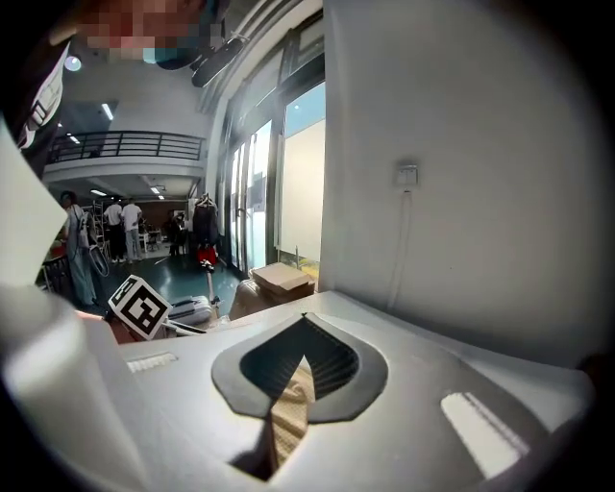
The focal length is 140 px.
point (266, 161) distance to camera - 1.51 metres
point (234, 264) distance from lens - 2.43 metres
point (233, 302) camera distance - 0.78 metres
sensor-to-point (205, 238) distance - 2.28 metres
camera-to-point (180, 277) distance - 2.16 metres
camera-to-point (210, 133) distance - 2.69 metres
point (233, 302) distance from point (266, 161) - 1.48 metres
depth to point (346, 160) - 0.59 metres
